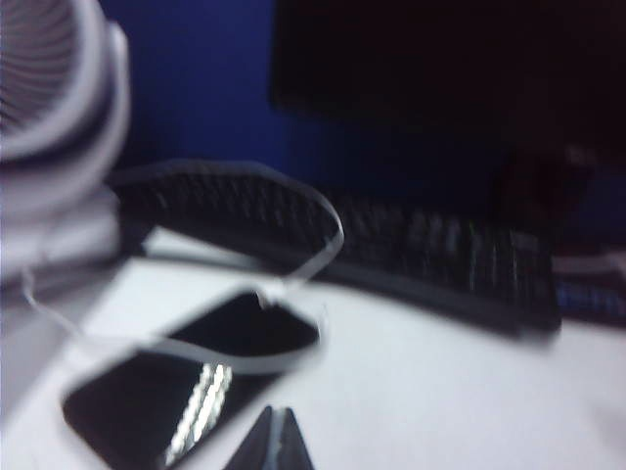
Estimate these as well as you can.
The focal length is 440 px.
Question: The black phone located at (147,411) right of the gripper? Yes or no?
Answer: No.

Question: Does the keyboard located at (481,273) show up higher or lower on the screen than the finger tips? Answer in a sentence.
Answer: In the image, the keyboard located at (481,273) appears higher than the finger tips.

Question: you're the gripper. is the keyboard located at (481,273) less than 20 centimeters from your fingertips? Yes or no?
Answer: No.

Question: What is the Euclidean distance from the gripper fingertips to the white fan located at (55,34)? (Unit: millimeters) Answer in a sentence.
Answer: The white fan located at (55,34) sits 429 millimeters from the gripper's fingertips.

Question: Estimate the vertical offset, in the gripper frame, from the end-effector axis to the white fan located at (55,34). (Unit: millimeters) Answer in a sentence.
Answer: For the arm to point straight at the white fan located at (55,34), its up/down shift in gripper coordinates is 45 millimeters up.

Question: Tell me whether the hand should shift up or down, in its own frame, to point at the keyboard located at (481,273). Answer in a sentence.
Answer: For pointing at the keyboard located at (481,273), the required vertical shift in gripper coordinates is down.

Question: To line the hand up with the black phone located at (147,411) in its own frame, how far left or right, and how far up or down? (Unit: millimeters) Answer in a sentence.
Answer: The sideways and vertical offset from the gripper's axis to the black phone located at (147,411) is 94 millimeters left and 138 millimeters down.

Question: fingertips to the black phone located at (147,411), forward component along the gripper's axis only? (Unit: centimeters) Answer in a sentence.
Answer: Ignoring sideways offset, the black phone located at (147,411) is ahead of the fingertips along the gripper's axis by 11.4 centimeters.

